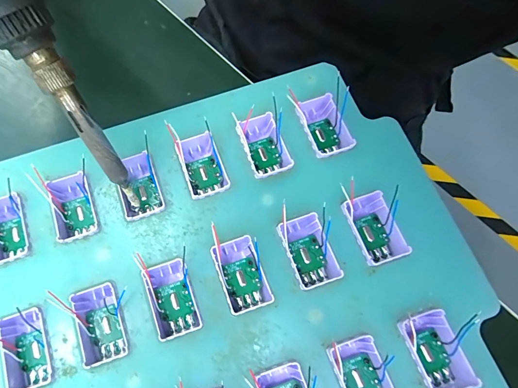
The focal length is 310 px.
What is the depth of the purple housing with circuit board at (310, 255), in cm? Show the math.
Opposite edges: (295, 218), (322, 284)
Physical size ≈ 3.3 cm
Size in the image = √((322 - 295)² + (284 - 218)²) = 71 px
Distance = focal length · physical size / size in the image = 310 · 3.3 / 71 = 14.4 cm
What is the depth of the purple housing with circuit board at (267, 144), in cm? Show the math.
Opposite edges: (253, 116), (275, 174)
Physical size ≈ 3.1 cm
Size in the image = √((275 - 253)² + (174 - 116)²) = 62 px
Distance = focal length · physical size / size in the image = 310 · 3.1 / 62 = 15.5 cm
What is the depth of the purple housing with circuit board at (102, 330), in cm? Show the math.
Opposite edges: (93, 287), (109, 361)
Physical size ≈ 3.3 cm
Size in the image = √((109 - 93)² + (361 - 287)²) = 76 px
Distance = focal length · physical size / size in the image = 310 · 3.3 / 76 = 13.5 cm
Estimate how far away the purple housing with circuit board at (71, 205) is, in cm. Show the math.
Opposite edges: (64, 176), (80, 238)
Physical size ≈ 3.1 cm
Size in the image = √((80 - 64)² + (238 - 176)²) = 64 px
Distance = focal length · physical size / size in the image = 310 · 3.1 / 64 = 15.0 cm
